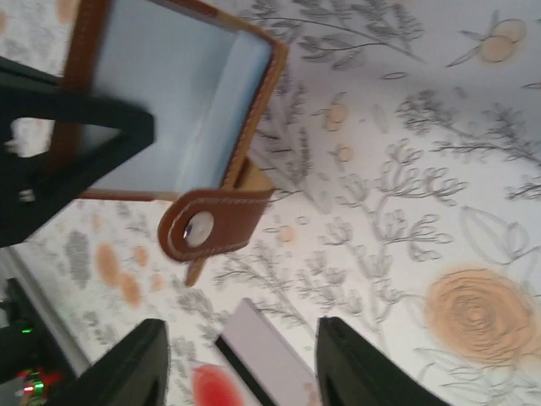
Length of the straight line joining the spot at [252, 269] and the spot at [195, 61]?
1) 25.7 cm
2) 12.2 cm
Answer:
2) 12.2 cm
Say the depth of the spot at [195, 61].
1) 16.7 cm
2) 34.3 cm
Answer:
1) 16.7 cm
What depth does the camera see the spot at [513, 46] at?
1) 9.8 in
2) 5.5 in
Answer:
2) 5.5 in
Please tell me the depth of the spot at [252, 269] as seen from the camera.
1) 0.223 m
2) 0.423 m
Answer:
1) 0.223 m
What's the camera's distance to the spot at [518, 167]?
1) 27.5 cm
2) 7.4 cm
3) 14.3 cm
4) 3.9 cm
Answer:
3) 14.3 cm
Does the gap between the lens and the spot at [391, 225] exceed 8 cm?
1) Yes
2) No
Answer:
1) Yes
